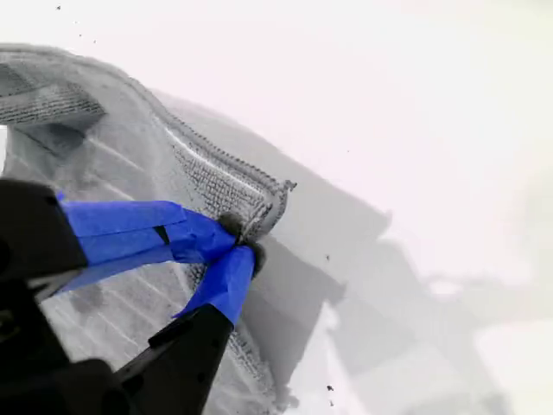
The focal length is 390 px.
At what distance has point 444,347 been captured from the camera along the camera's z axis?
0.18m

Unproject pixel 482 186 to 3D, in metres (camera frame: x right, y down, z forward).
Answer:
(0.088, -0.009, 0.171)

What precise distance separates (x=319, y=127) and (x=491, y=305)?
114 mm

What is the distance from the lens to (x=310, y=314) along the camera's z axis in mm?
215

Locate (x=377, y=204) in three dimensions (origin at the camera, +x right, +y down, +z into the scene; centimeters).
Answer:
(4.8, -0.1, 19.1)

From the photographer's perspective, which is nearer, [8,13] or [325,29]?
[325,29]

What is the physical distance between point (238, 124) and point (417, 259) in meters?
0.12

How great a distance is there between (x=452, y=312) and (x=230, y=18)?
0.605ft

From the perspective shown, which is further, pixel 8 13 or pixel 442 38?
pixel 8 13

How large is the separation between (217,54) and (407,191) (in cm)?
12.5

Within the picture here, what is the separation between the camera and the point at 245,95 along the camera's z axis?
212 mm

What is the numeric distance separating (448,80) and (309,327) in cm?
14.2

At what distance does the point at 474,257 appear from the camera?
175mm

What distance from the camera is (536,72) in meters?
0.16

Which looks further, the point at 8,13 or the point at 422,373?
the point at 8,13

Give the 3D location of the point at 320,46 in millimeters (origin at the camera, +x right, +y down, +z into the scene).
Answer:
(20, -79, 192)

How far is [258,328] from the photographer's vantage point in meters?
0.23

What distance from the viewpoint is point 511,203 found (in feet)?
0.55

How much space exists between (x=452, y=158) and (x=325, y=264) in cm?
8.1

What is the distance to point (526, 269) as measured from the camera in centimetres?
16.6

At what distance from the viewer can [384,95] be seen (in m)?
0.18
